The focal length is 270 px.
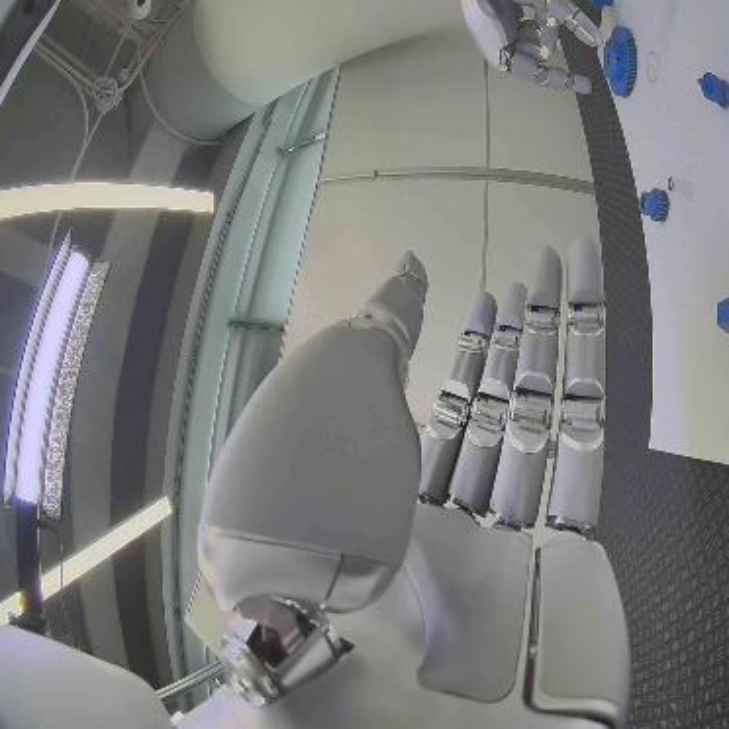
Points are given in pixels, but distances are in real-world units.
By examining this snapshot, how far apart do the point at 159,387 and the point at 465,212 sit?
1.922 m

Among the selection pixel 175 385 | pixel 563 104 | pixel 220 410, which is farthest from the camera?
pixel 220 410

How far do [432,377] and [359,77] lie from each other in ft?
4.598

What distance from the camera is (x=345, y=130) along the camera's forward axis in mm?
1180

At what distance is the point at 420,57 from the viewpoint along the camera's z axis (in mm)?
1007

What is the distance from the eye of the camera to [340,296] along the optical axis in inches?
42.99

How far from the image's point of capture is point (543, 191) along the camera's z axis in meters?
0.734

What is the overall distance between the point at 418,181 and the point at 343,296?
0.493m

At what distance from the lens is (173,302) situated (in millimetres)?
1540

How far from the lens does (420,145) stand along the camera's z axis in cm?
97.4

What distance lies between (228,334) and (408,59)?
1860 mm

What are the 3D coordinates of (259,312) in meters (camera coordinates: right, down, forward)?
(-0.784, -0.302, 1.899)

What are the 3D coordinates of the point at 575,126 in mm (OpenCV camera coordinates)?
(805, -750, 663)

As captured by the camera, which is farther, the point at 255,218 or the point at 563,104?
the point at 255,218

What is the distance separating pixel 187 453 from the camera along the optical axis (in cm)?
160.0

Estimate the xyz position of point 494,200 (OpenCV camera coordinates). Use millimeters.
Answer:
(467, -479, 821)

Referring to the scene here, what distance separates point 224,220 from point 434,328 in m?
1.626

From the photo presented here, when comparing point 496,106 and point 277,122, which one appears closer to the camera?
point 496,106

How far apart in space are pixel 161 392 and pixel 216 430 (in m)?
0.469

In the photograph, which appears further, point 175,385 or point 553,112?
point 175,385

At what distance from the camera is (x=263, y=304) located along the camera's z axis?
1.889 metres

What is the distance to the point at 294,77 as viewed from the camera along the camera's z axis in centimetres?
122.0

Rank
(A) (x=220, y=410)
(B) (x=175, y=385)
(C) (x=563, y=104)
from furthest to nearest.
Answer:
1. (A) (x=220, y=410)
2. (B) (x=175, y=385)
3. (C) (x=563, y=104)
